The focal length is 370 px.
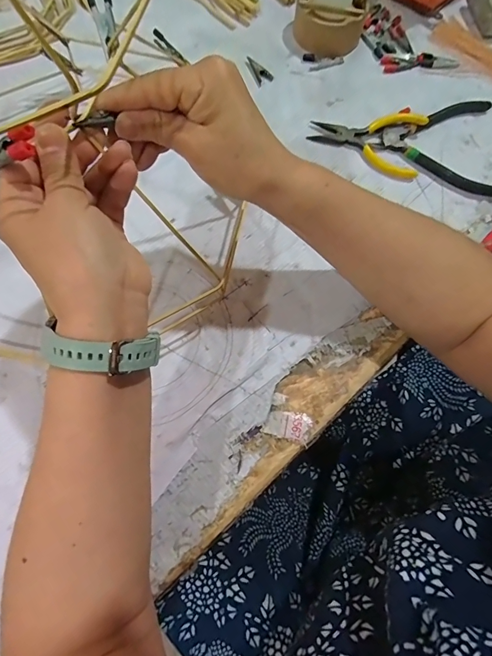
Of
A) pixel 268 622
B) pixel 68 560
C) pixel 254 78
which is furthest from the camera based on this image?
pixel 254 78

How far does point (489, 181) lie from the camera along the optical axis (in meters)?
0.40

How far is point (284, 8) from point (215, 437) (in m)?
0.52

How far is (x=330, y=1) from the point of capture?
0.42 metres

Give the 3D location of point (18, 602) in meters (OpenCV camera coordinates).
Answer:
(-0.124, 0.149, 0.203)

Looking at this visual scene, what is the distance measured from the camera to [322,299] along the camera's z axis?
0.35 m

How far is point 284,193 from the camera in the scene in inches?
9.78

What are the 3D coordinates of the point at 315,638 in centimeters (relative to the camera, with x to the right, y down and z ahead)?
(4.4, 19.8, 23.8)

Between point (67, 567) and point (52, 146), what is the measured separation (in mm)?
234

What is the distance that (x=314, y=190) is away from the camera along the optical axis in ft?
0.82

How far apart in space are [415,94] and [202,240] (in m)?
0.31

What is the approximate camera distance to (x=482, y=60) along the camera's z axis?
1.479ft

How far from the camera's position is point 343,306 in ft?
1.16

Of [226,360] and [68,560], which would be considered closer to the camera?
[68,560]

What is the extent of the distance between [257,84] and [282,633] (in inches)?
23.22

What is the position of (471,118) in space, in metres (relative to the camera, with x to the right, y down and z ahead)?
(0.256, -0.238, 0.423)

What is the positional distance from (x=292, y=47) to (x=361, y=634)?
57.7 cm

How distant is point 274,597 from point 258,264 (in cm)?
34.0

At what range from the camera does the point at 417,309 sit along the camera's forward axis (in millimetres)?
297

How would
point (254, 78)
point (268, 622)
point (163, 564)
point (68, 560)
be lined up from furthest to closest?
point (254, 78) > point (268, 622) > point (163, 564) > point (68, 560)

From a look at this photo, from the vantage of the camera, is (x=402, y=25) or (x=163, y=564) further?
(x=402, y=25)

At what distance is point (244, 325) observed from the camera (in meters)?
0.34

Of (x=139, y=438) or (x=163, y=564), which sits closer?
(x=139, y=438)
